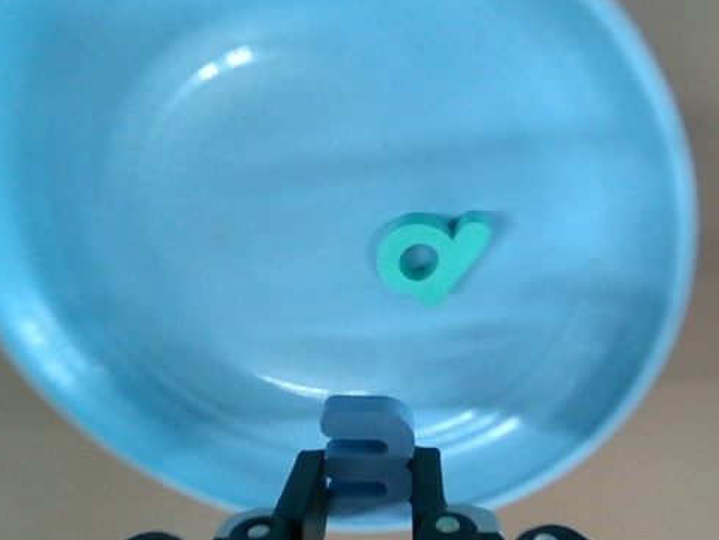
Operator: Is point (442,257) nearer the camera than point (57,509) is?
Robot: yes
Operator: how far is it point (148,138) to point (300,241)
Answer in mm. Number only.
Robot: 51
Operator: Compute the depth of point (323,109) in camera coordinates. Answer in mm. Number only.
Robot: 155
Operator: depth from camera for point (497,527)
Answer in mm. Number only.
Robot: 127
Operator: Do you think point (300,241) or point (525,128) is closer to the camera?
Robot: point (525,128)
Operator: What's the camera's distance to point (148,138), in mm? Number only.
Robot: 164
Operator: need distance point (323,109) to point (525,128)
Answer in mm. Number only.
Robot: 54
